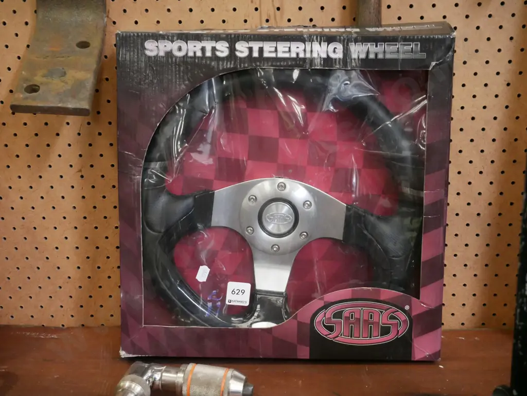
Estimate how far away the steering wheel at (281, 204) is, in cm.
73.3
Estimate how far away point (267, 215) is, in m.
0.70
